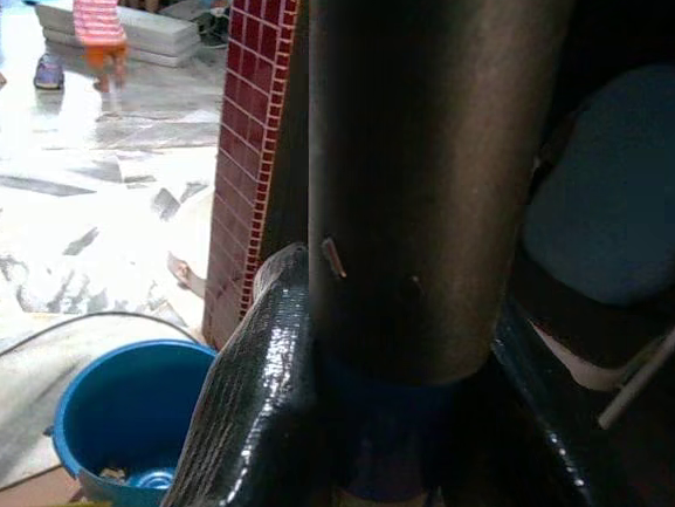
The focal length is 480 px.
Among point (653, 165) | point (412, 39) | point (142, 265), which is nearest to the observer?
point (412, 39)

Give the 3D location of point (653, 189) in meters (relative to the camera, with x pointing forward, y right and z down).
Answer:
(0.892, 0.586, -0.120)

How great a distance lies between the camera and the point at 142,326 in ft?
3.930

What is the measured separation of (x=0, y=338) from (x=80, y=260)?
323 millimetres

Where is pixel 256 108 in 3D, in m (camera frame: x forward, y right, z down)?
(0.789, -0.136, -0.244)

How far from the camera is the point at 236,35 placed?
2.609ft

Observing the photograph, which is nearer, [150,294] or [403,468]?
[403,468]

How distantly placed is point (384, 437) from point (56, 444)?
2.495 feet

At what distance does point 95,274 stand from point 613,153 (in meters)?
1.294

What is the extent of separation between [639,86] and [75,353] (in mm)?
1310

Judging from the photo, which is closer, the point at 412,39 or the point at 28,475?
the point at 412,39

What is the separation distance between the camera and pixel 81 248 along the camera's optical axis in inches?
54.54

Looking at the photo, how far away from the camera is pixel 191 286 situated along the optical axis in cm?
132.3

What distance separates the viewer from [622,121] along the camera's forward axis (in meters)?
0.920

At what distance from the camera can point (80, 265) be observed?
1329 millimetres

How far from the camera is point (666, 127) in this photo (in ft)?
2.892

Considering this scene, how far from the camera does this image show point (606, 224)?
936 mm

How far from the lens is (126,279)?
4.346 feet

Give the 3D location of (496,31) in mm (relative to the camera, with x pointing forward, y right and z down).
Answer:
(51, 17, -24)

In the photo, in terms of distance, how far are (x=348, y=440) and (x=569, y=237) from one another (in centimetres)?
103.4

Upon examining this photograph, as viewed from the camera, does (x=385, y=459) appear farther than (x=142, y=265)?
No

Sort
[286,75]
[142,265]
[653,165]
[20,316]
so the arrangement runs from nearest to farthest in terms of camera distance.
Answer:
[286,75] → [653,165] → [20,316] → [142,265]

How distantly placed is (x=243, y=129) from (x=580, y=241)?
0.696m
